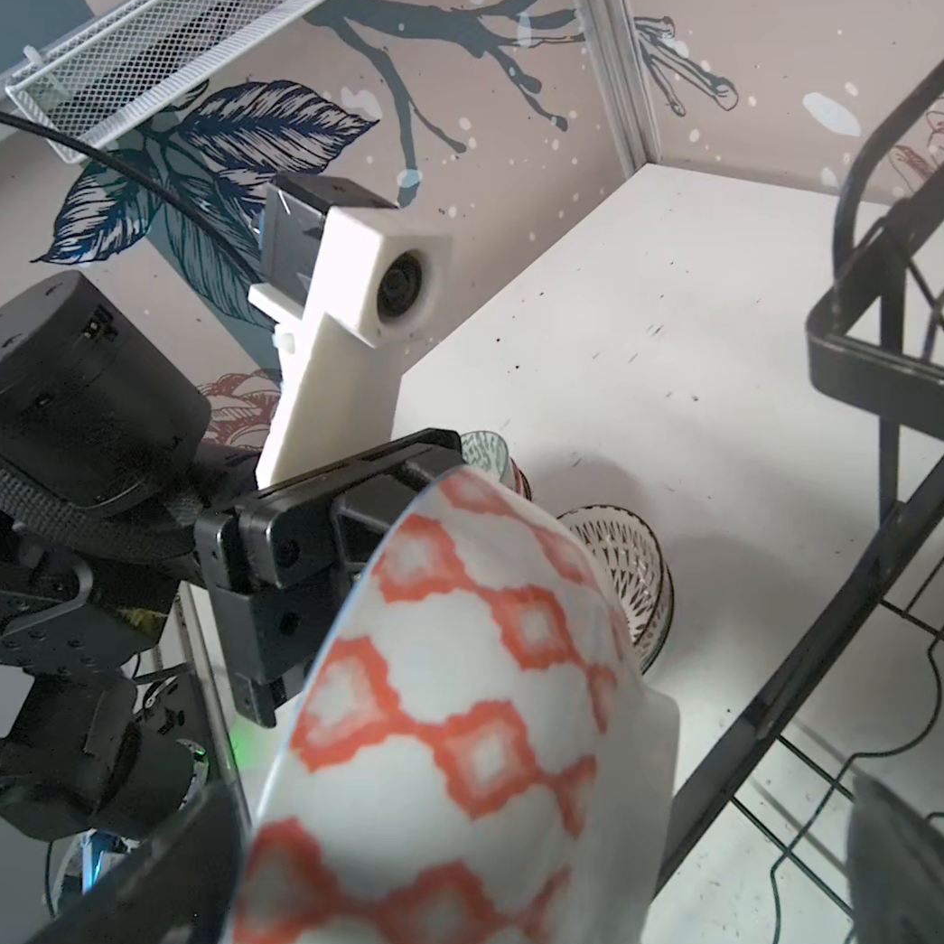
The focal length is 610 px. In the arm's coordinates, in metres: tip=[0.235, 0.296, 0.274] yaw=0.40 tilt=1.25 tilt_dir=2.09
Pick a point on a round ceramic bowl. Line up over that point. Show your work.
Round ceramic bowl: at (612, 531)
Where the gripper would land: (547, 814)
Error right in the image ~ -0.029 m (as if seen from straight overhead; perspective puts the point's pixel right of the landing spot)
Error up in the image ~ 0.204 m
Image right, in the arm's axes = (cos(yaw), sin(yaw)) = (cos(0.40), sin(0.40)) = (0.921, 0.389)
Image up, in the arm's axes = (-sin(yaw), cos(yaw)) = (-0.389, 0.921)
Move = error right * image right + error up * image up = -0.029 * (0.921, 0.389) + 0.204 * (-0.389, 0.921) = (-0.106, 0.177) m
Target = tip + move = (0.235, 0.296) + (-0.106, 0.177) = (0.129, 0.473) m
Distance to move = sqrt((-0.106)**2 + 0.177**2) = 0.206 m
Lined up already (within 0.02 m)? 0.206 >= 0.02, so no
